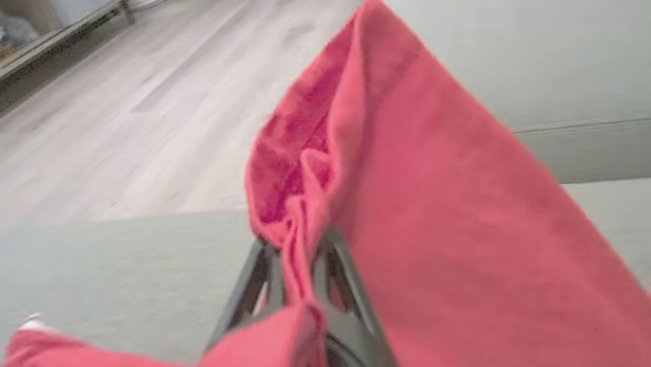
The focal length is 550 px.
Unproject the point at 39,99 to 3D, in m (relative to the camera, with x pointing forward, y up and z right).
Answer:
(2.207, 0.351, -1.190)

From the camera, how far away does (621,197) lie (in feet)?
0.995

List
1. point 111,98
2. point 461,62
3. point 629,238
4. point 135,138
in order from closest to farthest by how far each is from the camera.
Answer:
1. point 629,238
2. point 461,62
3. point 135,138
4. point 111,98

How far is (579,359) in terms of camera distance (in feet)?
0.418

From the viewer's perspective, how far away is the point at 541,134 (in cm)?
44.6

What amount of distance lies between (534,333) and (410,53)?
0.074m

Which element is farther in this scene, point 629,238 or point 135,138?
point 135,138

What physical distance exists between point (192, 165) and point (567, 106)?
1.006 meters

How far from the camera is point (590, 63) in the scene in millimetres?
465

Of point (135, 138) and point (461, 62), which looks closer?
point (461, 62)

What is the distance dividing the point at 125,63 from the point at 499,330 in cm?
239.7

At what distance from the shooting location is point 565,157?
44.1cm

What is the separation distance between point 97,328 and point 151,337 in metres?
0.044

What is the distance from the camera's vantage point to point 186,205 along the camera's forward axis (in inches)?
45.72

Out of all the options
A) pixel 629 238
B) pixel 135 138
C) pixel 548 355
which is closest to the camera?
pixel 548 355

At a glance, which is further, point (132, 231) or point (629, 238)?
point (132, 231)

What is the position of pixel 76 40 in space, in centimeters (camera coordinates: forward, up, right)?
(296.6, 79.4, -137.9)

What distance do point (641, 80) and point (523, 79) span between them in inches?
3.45

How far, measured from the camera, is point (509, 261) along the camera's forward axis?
132 mm

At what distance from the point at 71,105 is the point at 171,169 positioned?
0.927m

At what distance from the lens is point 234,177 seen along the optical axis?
1.206 m

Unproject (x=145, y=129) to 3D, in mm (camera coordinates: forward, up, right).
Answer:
(1598, 161, -535)

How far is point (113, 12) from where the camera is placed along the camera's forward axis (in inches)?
123.09
